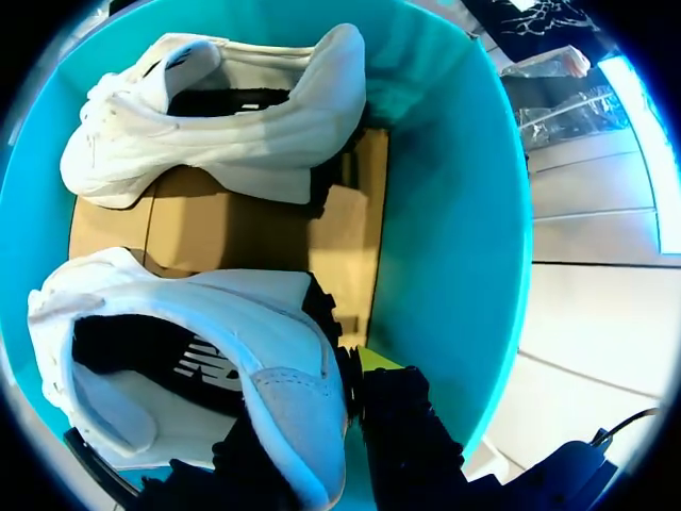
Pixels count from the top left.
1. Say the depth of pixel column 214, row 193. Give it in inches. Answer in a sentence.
The depth of pixel column 214, row 193 is 6.4 in.
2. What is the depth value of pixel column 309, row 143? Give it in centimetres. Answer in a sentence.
In camera coordinates, pixel column 309, row 143 has a depth of 10.8 cm.
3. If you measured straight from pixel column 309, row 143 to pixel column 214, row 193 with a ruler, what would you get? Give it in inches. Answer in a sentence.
distance from pixel column 309, row 143 to pixel column 214, row 193 is roughly 4.1 in
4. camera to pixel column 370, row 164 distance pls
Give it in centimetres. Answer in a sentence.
The z-distance from the camera to pixel column 370, row 164 is 19.3 cm.
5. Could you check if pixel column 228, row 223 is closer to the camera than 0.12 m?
No
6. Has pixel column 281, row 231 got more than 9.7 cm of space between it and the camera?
Yes
